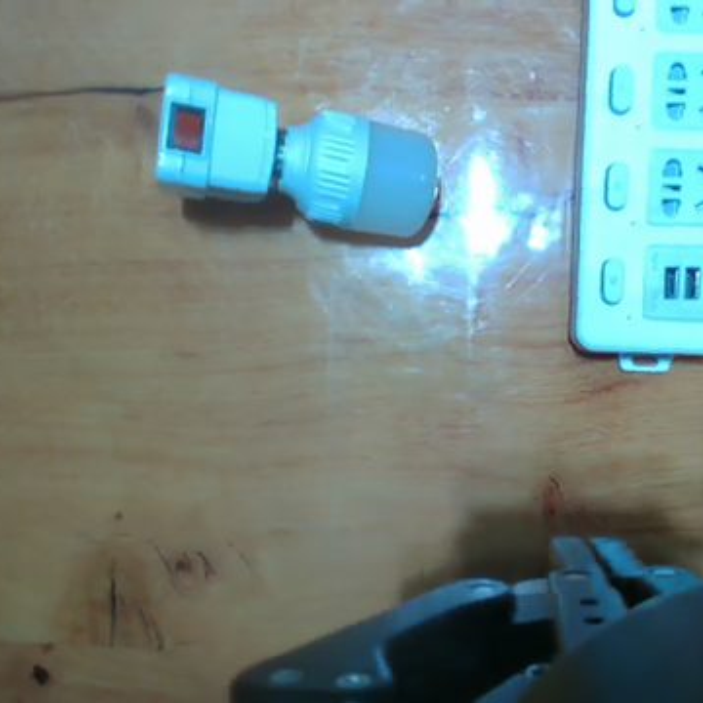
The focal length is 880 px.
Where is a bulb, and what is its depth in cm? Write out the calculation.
Position in the image: (352, 165)
Edges: (161, 131), (435, 187)
Apparent size = sqrt((435 - 161)**2 + (187 - 131)**2) = 280 px
Physical size ~ 11.5 cm
Distance = focal length * physical size / apparent size = 880 * 11.5 / 280 = 36.1 cm
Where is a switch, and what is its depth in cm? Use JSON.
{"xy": [621, 77], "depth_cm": 38.9}
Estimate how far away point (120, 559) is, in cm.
43.5
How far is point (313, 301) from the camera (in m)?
0.430
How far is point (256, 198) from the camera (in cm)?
38.0
